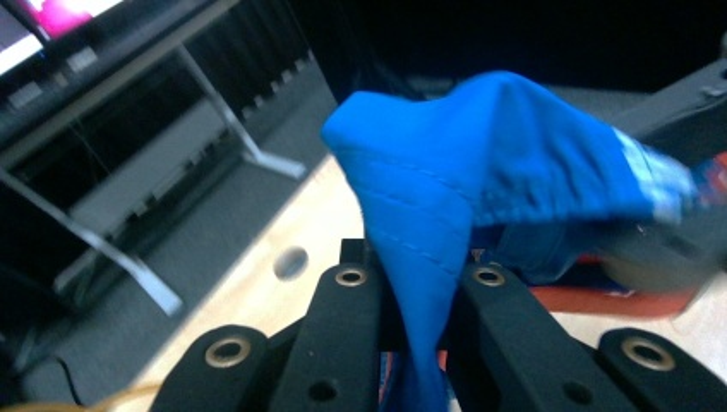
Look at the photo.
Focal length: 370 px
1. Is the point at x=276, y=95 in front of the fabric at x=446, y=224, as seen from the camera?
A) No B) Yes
A)
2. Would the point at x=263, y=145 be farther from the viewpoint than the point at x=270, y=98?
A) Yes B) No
B)
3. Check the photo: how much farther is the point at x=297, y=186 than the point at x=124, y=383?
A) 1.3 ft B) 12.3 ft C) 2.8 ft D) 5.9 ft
A)
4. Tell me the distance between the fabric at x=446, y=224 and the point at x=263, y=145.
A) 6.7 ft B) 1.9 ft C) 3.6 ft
A)
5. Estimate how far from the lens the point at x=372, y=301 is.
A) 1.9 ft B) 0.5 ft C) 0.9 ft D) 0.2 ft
D)
